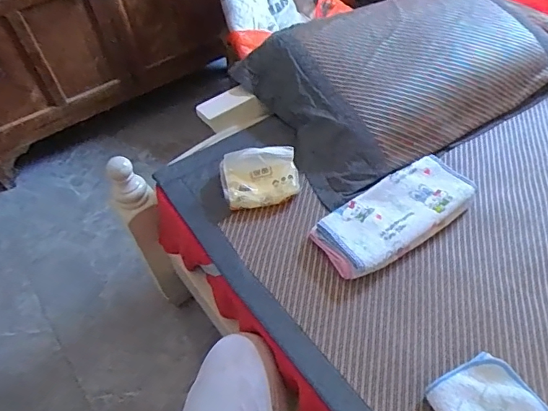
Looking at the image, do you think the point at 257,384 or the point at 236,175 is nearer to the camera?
the point at 257,384

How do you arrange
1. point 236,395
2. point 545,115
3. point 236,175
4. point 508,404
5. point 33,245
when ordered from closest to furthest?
point 508,404 → point 236,395 → point 236,175 → point 545,115 → point 33,245

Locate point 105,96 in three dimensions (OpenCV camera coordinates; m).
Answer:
(-0.549, -0.356, 1.558)

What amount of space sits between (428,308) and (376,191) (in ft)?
0.668

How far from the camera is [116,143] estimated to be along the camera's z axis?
161.5cm

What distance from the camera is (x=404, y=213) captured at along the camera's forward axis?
721mm

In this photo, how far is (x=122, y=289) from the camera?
4.176ft

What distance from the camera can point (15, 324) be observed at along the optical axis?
1330mm

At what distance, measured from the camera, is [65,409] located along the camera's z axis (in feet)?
3.669

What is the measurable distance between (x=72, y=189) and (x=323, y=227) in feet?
3.588

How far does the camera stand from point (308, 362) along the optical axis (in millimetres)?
615

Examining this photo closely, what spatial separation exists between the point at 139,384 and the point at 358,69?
0.847 m

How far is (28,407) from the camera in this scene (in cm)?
114.8

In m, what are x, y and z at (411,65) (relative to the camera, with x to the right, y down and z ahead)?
(0.260, -0.264, 0.858)

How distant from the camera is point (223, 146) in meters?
0.903

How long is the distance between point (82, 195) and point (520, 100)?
50.93 inches

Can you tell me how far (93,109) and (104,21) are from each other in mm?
279

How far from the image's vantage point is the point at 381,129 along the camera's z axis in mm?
810

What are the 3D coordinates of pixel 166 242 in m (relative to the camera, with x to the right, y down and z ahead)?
(-0.203, 0.071, 0.901)

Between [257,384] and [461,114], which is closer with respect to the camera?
[257,384]

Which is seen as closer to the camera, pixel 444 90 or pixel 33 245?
pixel 444 90

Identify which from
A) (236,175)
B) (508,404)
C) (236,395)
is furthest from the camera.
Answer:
(236,175)

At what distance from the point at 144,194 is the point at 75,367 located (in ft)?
1.710
